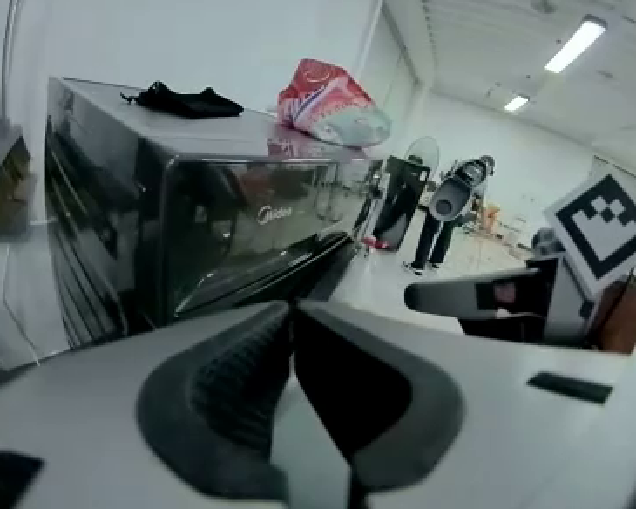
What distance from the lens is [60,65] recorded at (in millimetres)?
345

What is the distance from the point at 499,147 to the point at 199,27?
527.1 centimetres

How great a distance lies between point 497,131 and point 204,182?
557.2cm

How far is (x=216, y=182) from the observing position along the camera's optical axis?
0.513ft

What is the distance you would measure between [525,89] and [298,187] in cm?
499.0

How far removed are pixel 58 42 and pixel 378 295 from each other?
7.308ft

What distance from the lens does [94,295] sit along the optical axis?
9.95 inches

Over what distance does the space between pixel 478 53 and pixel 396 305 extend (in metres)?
3.414

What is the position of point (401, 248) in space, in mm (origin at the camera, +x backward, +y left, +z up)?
(-3020, -952, 48)

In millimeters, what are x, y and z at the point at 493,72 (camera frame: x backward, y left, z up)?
(-2970, -2766, 2509)

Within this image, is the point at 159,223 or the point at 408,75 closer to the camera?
the point at 159,223

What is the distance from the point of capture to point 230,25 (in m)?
0.680

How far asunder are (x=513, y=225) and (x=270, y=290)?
5.434 meters

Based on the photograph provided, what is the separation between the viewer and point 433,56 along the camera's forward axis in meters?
3.224

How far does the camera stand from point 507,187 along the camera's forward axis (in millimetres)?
4257

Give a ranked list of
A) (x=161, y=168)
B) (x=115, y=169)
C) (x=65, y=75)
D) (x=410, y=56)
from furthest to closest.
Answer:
(x=410, y=56)
(x=65, y=75)
(x=115, y=169)
(x=161, y=168)

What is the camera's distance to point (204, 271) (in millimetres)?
188

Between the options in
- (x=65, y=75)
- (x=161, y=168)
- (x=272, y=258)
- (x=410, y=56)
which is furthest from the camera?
(x=410, y=56)

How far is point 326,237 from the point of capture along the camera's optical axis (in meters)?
0.361

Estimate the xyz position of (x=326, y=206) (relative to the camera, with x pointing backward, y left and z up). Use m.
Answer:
(-0.315, -0.011, 0.057)

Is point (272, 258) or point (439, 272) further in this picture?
point (439, 272)

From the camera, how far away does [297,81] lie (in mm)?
456

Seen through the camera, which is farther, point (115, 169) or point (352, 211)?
point (352, 211)
